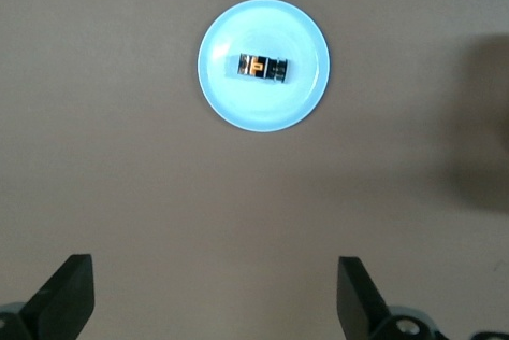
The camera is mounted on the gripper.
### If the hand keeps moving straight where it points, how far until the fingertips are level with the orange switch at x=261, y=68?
Approx. 418 mm

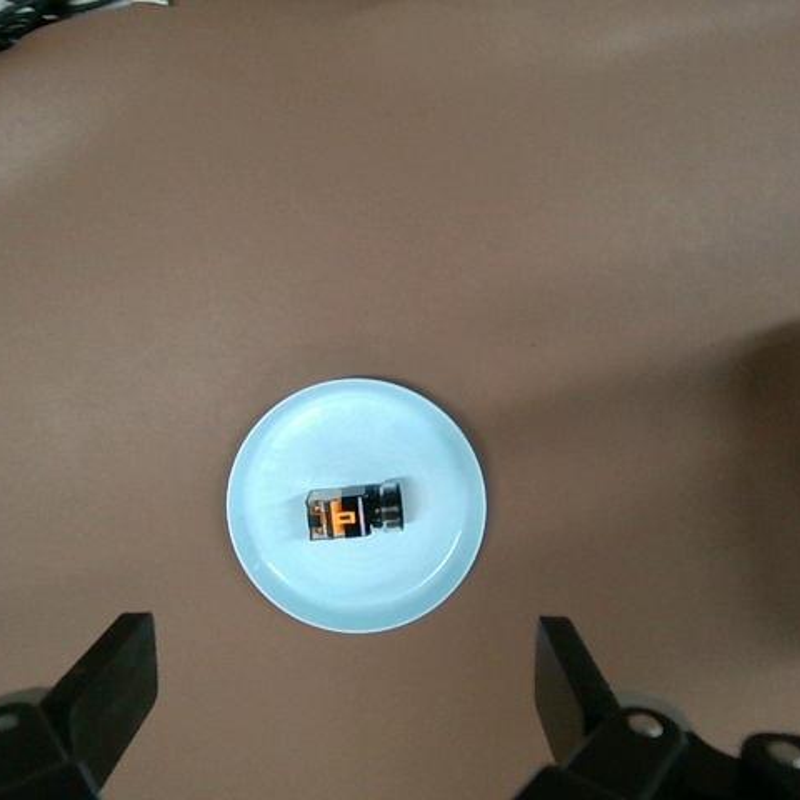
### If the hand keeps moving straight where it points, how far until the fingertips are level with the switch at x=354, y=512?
Approx. 277 mm

